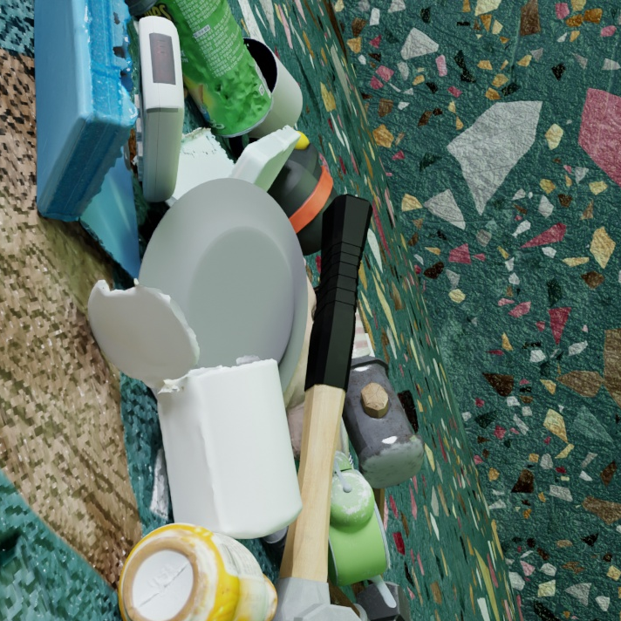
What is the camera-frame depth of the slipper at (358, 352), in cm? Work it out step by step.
Edges: (359, 301), (337, 458)
Physical size parallel to the image plane: about 16.6 cm
Size in pixels = sqrt((359 - 337)^2 + (458 - 301)^2) = 159 px
Focal length: about 800 px
Distance from the camera = focal length * physical size / size in pixels = 800 * 16.6 / 159 = 83.5 cm
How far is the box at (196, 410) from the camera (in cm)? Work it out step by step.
Edges: (150, 287), (260, 537)
Physical size parallel to the image plane: about 15.7 cm
Size in pixels = sqrt((260 - 150)^2 + (537 - 287)^2) = 273 px
Distance from the camera = focal length * physical size / size in pixels = 800 * 15.7 / 273 = 46.0 cm
